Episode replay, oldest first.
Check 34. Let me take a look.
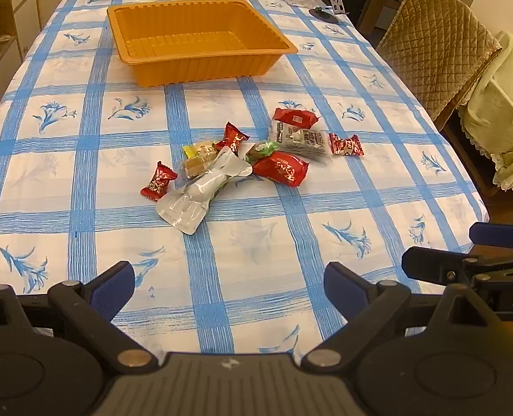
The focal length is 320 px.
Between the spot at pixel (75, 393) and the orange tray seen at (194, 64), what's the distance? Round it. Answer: approximately 45 cm
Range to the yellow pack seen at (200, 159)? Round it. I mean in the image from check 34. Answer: approximately 36 cm
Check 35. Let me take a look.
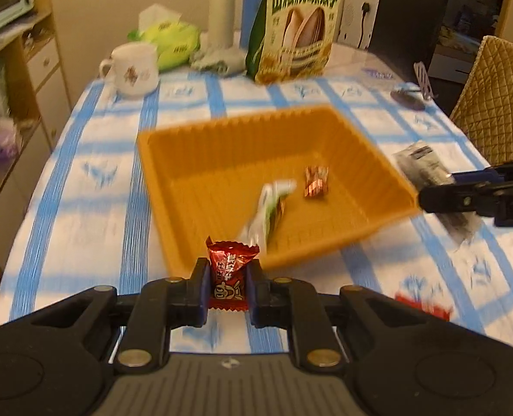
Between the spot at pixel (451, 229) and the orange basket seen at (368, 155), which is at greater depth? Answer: the orange basket seen at (368, 155)
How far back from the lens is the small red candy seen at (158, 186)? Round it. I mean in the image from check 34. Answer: approximately 33 cm
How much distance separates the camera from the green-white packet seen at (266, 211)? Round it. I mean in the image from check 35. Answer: approximately 34 cm
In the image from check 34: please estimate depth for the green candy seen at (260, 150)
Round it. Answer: approximately 37 cm
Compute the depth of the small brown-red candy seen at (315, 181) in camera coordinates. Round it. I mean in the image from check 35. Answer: approximately 41 cm
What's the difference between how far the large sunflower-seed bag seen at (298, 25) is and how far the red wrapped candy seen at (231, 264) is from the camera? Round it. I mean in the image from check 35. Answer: approximately 40 cm
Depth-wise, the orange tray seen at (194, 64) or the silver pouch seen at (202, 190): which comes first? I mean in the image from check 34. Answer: the silver pouch
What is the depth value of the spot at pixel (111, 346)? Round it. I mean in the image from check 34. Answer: approximately 6 cm
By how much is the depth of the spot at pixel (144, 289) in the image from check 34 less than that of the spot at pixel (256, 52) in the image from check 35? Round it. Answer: 28 cm
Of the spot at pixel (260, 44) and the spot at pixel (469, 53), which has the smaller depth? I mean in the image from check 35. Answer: the spot at pixel (260, 44)
